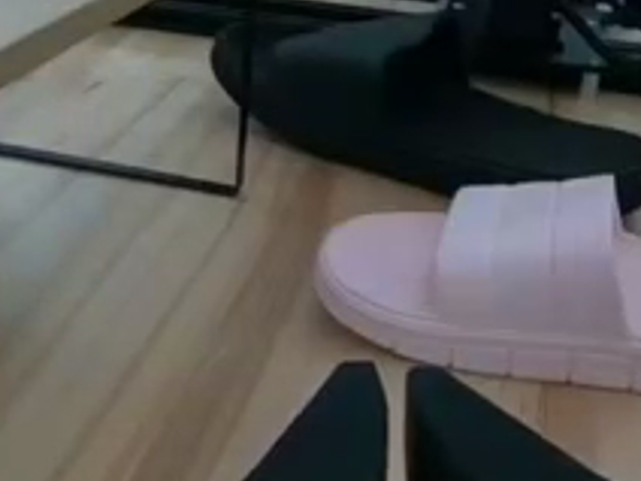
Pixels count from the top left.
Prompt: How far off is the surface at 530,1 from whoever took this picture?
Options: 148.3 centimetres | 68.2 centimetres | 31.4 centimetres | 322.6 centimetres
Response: 68.2 centimetres

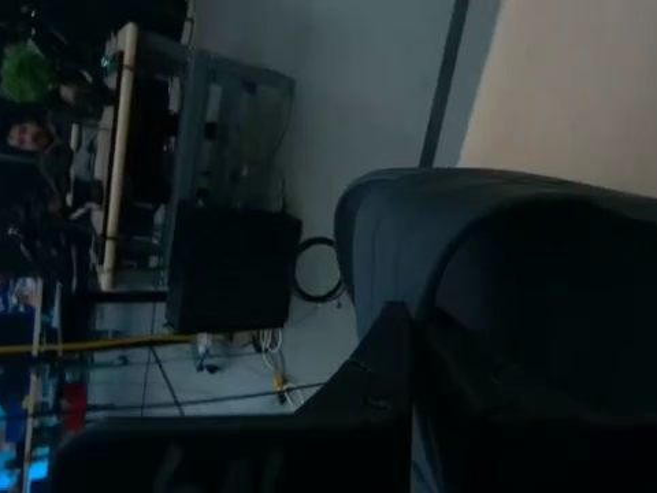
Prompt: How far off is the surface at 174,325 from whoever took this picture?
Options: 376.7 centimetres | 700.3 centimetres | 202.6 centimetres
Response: 202.6 centimetres

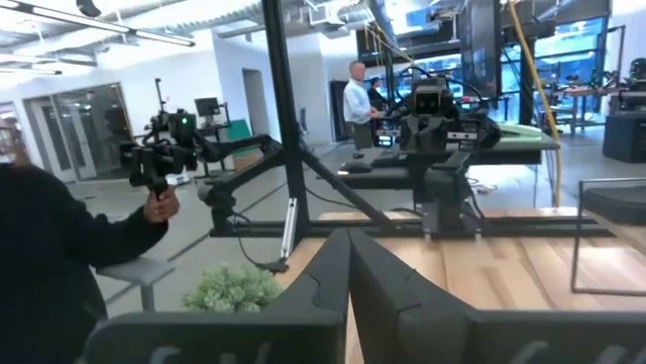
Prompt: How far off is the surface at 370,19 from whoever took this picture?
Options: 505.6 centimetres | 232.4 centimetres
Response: 505.6 centimetres

